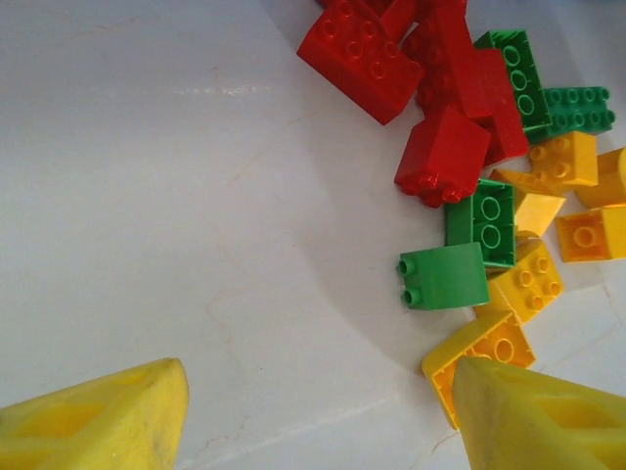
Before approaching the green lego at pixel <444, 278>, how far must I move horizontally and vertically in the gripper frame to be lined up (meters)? Right 0.064 m, down 0.032 m
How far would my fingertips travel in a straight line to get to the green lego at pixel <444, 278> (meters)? 0.120 m
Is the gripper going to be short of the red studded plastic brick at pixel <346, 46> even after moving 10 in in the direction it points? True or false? False
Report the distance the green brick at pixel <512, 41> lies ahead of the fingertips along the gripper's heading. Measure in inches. 8.1 in
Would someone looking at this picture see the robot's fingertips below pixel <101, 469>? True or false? False
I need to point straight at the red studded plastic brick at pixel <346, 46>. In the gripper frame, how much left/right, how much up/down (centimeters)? Right 1.4 cm, up 7.4 cm
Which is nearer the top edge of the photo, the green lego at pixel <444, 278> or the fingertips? The green lego at pixel <444, 278>
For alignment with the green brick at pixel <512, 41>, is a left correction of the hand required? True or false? False
